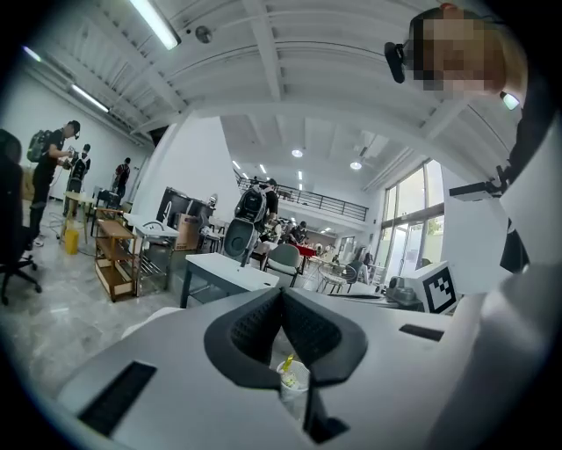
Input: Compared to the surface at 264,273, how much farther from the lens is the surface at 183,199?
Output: Around 3.5 feet.
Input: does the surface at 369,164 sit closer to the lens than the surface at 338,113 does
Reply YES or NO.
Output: NO.
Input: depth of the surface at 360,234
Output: Around 17.2 feet.
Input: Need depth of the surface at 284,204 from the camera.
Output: Around 18.7 feet.
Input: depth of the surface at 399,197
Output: Around 13.6 feet.
